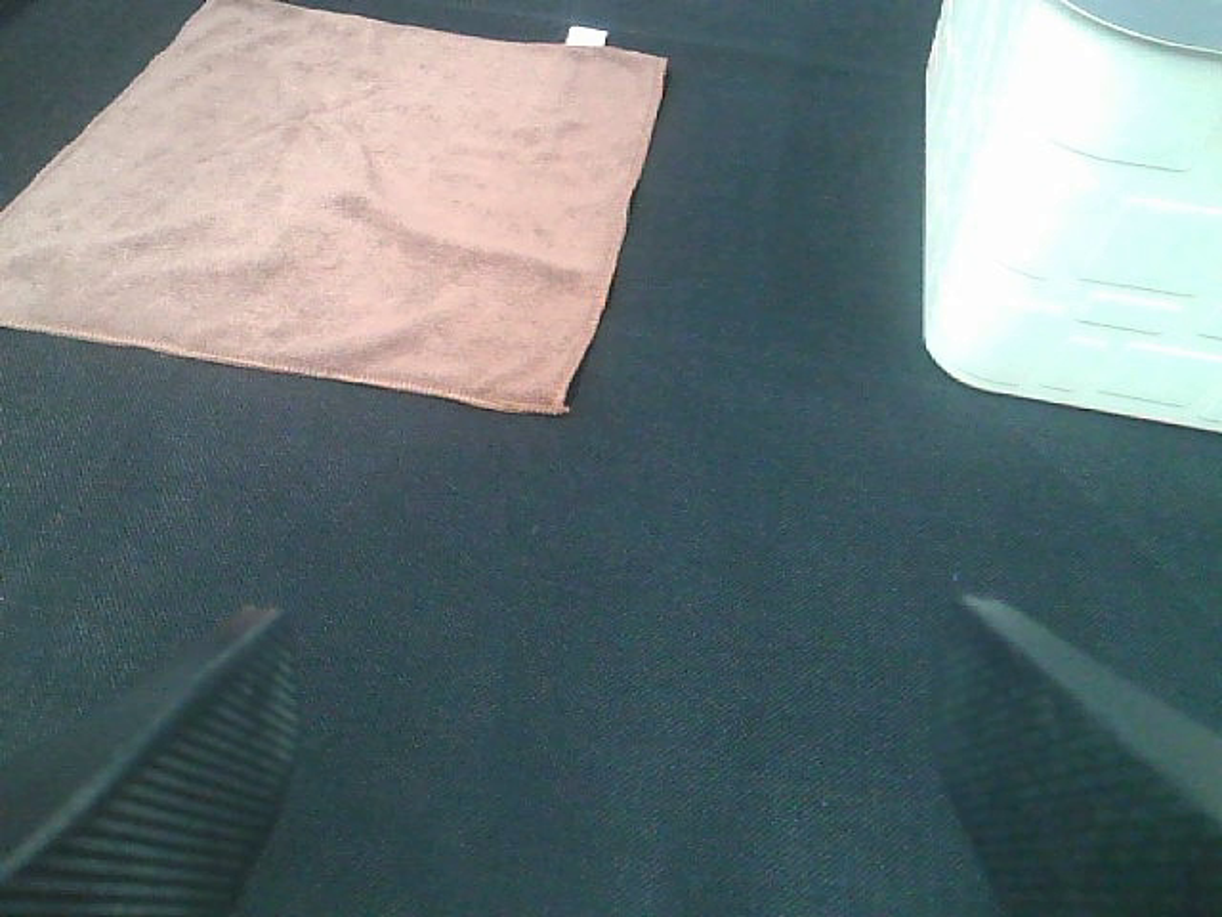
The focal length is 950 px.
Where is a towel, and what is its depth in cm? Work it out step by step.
Position in the image: (346, 191)
Opposite edges: (67, 147), (621, 240)
Size in pixels = √((621 − 67)² + (240 − 147)²) = 562 px
Real size ≈ 33.2 cm
Depth = focal length × real size ÷ size in pixels = 950 × 33.2 ÷ 562 = 56.1 cm
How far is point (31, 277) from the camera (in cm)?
49.9
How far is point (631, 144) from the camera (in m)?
0.59
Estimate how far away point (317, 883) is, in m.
0.33
